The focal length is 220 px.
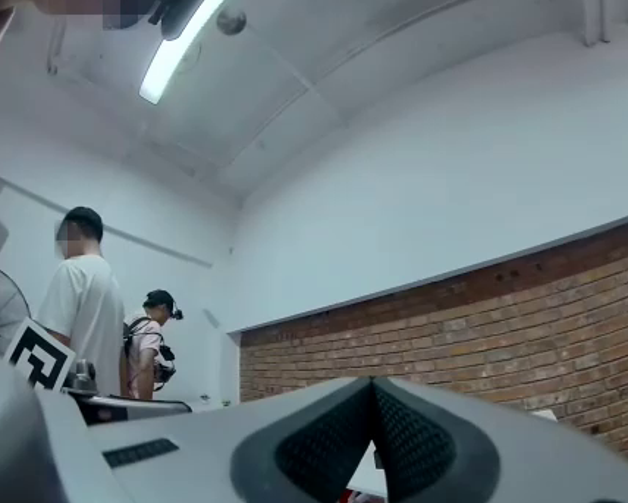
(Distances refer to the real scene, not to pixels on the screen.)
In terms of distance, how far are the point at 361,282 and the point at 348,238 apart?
0.320 m

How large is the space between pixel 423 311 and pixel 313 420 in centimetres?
109.5

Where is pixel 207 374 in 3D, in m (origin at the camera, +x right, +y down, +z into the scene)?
(-1.051, 1.106, 1.911)

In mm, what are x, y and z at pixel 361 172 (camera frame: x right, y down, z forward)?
(316, -565, 1512)

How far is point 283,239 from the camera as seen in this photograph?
1.907 m

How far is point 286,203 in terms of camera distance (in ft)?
6.943

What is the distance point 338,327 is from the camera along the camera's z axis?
135.1 centimetres

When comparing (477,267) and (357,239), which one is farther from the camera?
(357,239)

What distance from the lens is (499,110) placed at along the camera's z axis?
0.885 metres

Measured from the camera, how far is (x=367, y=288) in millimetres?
1127

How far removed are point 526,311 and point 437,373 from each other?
495 millimetres

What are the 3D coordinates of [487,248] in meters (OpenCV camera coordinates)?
(0.713, -0.027, 0.737)

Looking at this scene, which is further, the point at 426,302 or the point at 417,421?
the point at 426,302

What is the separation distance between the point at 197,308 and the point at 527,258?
2.633 m

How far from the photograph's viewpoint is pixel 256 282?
201.0cm

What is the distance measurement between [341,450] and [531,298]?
1.055 meters

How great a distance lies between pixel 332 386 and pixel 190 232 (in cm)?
275.6

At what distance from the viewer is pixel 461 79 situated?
1171 millimetres

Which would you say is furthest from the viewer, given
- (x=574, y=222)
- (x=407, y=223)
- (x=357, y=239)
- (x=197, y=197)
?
(x=197, y=197)

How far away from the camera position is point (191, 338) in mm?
2005

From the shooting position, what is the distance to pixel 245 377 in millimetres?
1928

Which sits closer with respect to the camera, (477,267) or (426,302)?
(477,267)

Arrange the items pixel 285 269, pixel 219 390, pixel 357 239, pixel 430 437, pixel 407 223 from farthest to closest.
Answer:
pixel 219 390 → pixel 285 269 → pixel 357 239 → pixel 407 223 → pixel 430 437
